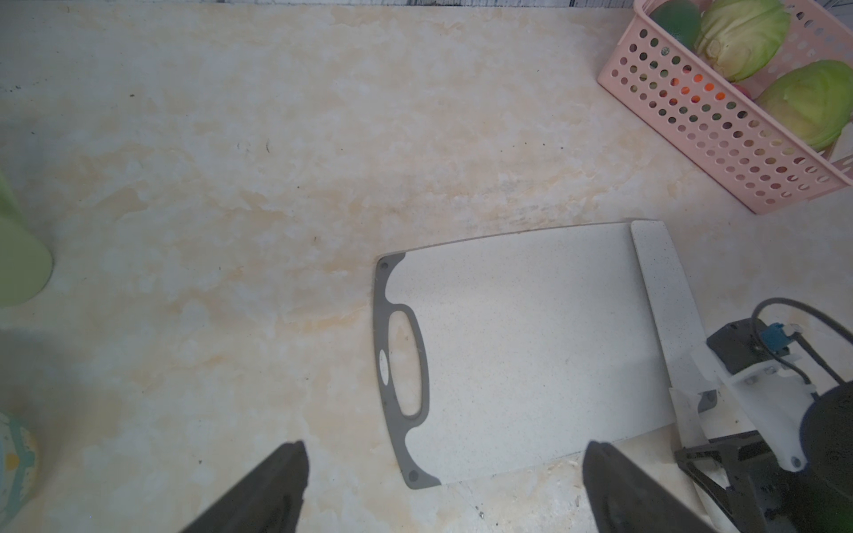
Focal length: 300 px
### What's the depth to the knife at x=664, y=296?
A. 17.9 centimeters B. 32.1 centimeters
B

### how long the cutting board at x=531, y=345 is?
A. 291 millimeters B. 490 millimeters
A

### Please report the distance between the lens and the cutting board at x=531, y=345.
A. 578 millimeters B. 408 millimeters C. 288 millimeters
C

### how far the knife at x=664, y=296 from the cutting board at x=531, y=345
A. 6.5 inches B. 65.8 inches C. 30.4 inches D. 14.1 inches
A

